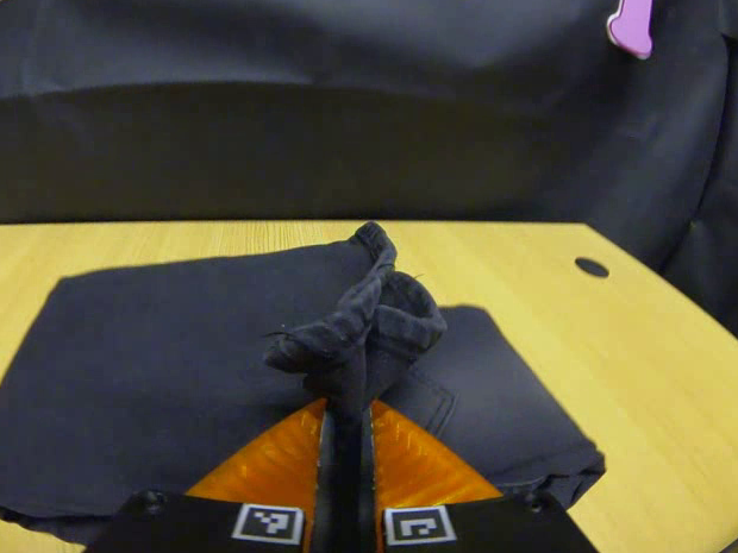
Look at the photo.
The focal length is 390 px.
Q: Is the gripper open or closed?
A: The gripper is closed, pinching part of the dark fabric.
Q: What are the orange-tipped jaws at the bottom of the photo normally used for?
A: Gripping and holding objects
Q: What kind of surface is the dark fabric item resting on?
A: It is resting on a light, yellowish table with a wood-grain finish.
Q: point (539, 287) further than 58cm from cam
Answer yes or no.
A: No.
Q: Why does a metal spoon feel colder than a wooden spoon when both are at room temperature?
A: Metal conducts heat away from the hand more quickly than wood does.
